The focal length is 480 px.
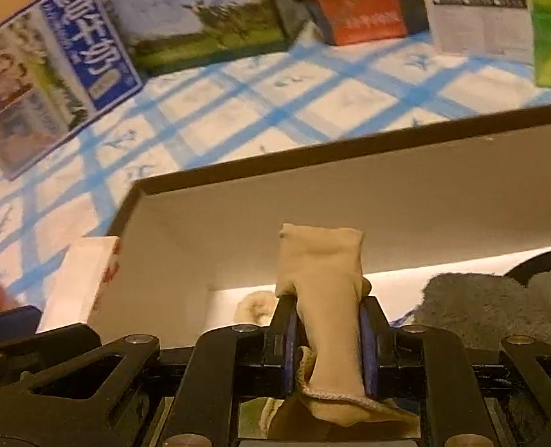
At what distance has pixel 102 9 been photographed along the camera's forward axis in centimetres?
66.9

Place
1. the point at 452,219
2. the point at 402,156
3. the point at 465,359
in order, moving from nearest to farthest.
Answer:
the point at 465,359, the point at 402,156, the point at 452,219

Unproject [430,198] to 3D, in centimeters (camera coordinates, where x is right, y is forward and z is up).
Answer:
(9.0, 27.1, 1.4)

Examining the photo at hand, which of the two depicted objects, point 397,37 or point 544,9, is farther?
point 397,37

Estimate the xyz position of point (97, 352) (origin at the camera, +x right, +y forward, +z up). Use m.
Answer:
(-0.039, 0.098, -0.029)

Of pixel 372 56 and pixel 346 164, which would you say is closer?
pixel 346 164

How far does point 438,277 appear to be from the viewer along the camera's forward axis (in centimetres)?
22.6

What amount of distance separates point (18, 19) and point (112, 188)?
329 mm

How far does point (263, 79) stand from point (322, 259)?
496 mm

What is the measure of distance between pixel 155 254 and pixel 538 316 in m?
0.232

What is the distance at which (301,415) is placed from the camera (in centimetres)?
12.2

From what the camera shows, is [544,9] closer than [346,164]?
No

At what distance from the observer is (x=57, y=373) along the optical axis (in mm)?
87

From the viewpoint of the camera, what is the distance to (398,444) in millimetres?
65

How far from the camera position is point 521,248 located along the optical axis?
29.0 centimetres

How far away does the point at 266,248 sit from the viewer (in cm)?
32.6

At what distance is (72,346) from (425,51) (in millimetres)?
515

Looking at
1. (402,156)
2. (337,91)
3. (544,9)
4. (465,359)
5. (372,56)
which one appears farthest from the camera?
(372,56)

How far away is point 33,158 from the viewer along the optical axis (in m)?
0.707

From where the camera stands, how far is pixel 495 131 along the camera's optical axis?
0.758 feet

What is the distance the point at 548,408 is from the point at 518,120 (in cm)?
19.9

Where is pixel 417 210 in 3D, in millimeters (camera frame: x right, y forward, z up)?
(85, 279, 7)
